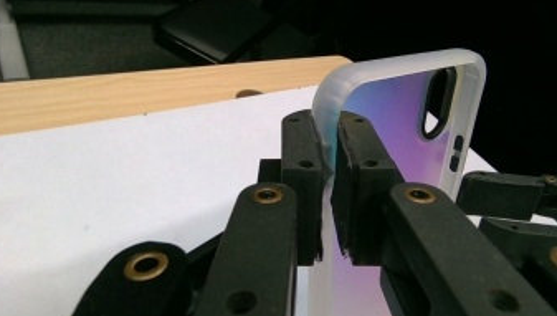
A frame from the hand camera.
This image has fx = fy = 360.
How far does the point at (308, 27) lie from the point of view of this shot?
The depth is 49 inches.
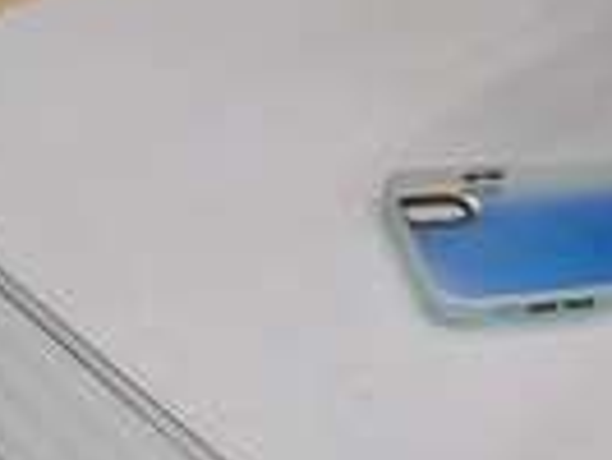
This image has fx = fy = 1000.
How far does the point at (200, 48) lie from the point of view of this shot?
The depth is 19 inches.
